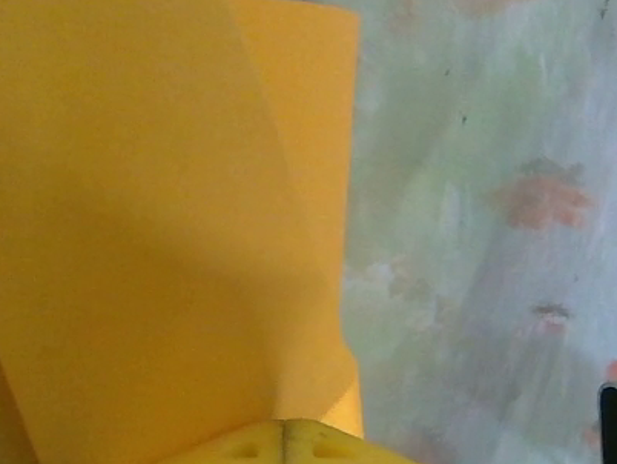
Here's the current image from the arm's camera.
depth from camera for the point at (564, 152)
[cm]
25.6

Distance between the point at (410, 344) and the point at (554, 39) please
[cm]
13.9

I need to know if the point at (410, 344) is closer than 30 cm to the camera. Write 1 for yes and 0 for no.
1

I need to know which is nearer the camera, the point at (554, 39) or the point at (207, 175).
point at (207, 175)

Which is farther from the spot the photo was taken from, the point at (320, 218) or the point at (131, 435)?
point at (320, 218)

